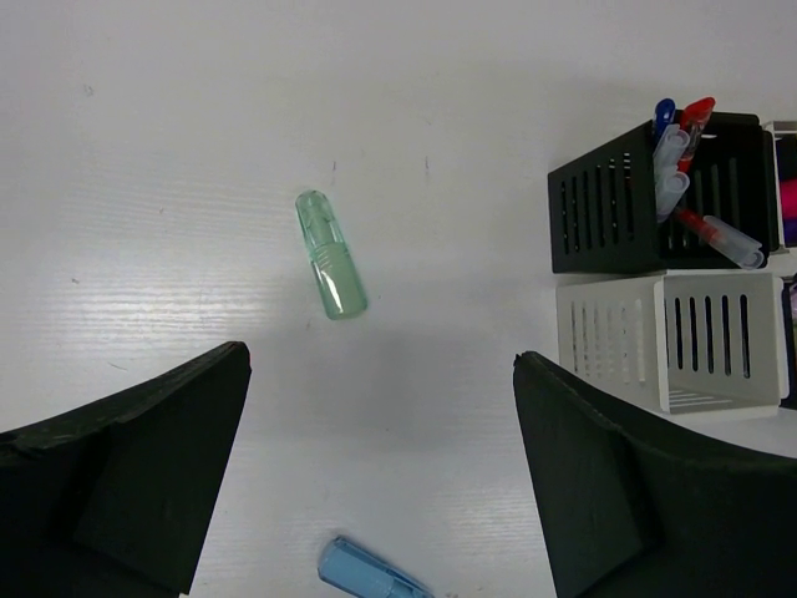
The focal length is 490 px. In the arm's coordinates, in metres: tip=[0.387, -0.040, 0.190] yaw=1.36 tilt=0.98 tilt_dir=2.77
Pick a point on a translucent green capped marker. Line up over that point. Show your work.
Translucent green capped marker: at (329, 256)
Going straight down, the gripper lands at: (328, 347)
Offset right in the image ≈ -0.002 m
Offset up in the image ≈ 0.058 m
Image right, in the arm's axes = (cos(yaw), sin(yaw)) = (cos(1.36), sin(1.36)) = (0.209, 0.978)
Image up, in the arm's axes = (-sin(yaw), cos(yaw)) = (-0.978, 0.209)
Move = offset right × image right + offset up × image up = -0.002 × (0.209, 0.978) + 0.058 × (-0.978, 0.209) = (-0.057, 0.010) m
Goal = tip + move = (0.387, -0.040) + (-0.057, 0.010) = (0.330, -0.030) m
Length of the move = √((-0.057)² + 0.010²) = 0.058 m
Lined up to begin with (within 0.02 m)? 0.058 ≥ 0.02, so no
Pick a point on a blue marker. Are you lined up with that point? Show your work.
Blue marker: at (370, 576)
Going straight down, the gripper lands at: (328, 347)
Offset right in the image ≈ 0.028 m
Offset up in the image ≈ -0.146 m
Image right, in the arm's axes = (cos(yaw), sin(yaw)) = (cos(1.36), sin(1.36)) = (0.209, 0.978)
Image up, in the arm's axes = (-sin(yaw), cos(yaw)) = (-0.978, 0.209)
Move = offset right × image right + offset up × image up = 0.028 × (0.209, 0.978) + (-0.146) × (-0.978, 0.209) = (0.149, -0.003) m
Goal = tip + move = (0.387, -0.040) + (0.149, -0.003) = (0.536, -0.043) m
Length of the move = √(0.149² + (-0.003)²) = 0.149 m
Lined up (within 0.02 m)? 0.149 ≥ 0.02, so no
